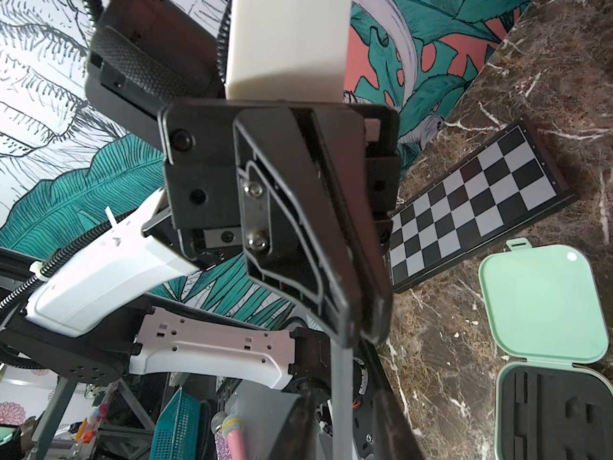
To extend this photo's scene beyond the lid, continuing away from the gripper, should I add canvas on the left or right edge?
right
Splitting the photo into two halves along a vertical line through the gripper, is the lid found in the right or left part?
right
